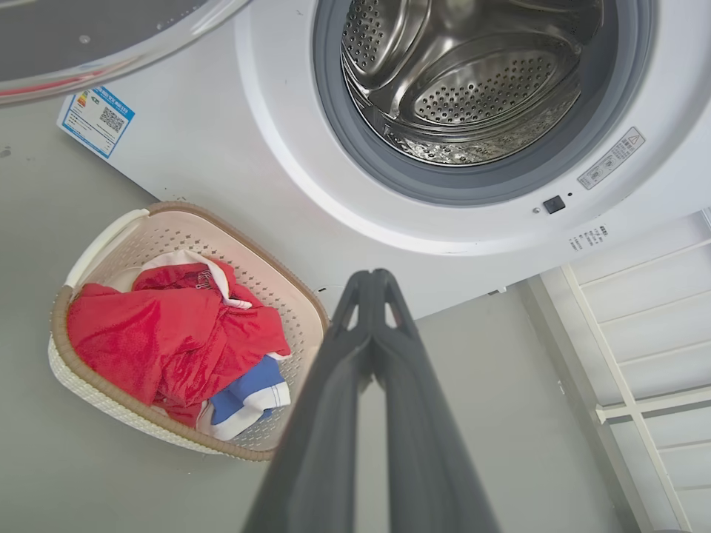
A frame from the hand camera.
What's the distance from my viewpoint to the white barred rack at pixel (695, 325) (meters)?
Around 1.46 meters

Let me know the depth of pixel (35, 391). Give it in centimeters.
Around 41 centimeters

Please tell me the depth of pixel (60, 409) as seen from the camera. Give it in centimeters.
Around 43 centimeters

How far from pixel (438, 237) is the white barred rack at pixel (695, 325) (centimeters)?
Around 169 centimeters

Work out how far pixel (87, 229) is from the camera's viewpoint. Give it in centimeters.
Around 51 centimeters

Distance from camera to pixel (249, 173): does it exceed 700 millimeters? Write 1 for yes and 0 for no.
0

